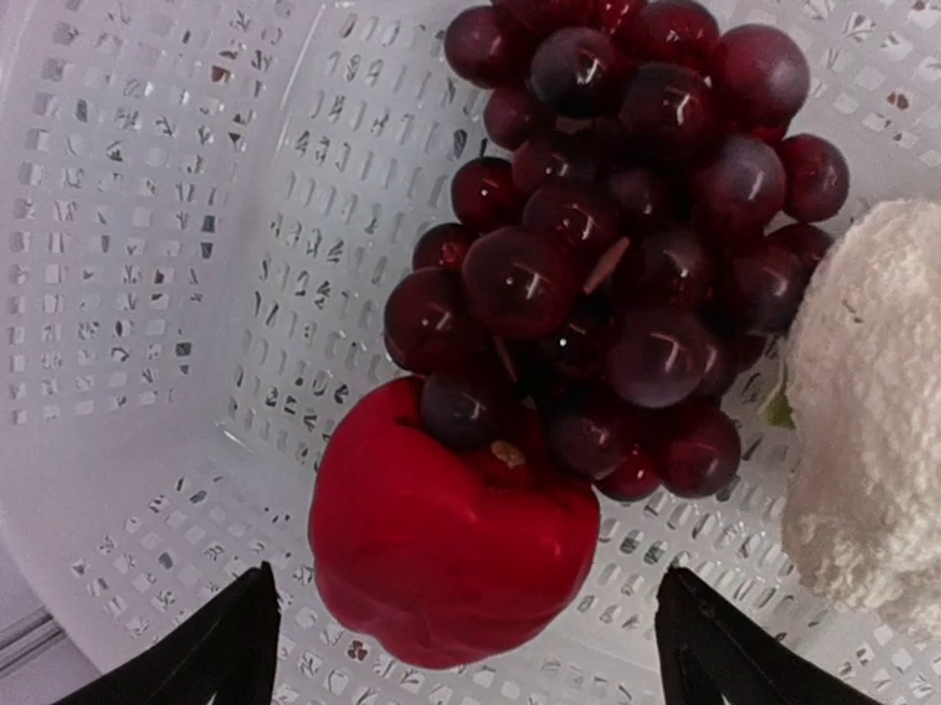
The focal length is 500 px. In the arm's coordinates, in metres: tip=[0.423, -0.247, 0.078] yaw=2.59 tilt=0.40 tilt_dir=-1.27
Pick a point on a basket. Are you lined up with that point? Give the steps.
Basket: pixel (230, 168)
Spot straight below the gripper: (473, 587)
Error right in the image ≈ -0.108 m
Error up in the image ≈ 0.103 m
Image right, in the arm's axes = (cos(yaw), sin(yaw)) = (cos(2.59), sin(2.59)) = (-0.852, 0.524)
Image up, in the arm's axes = (-sin(yaw), cos(yaw)) = (-0.524, -0.852)
Move = error right * image right + error up * image up = -0.108 * (-0.852, 0.524) + 0.103 * (-0.524, -0.852) = (0.038, -0.144) m
New position = tip + move = (0.423, -0.247) + (0.038, -0.144) = (0.461, -0.391) m
Length of the move = sqrt(0.038^2 + (-0.144)^2) = 0.149 m
Lined up (within 0.02 m)? 0.149 >= 0.02, so no
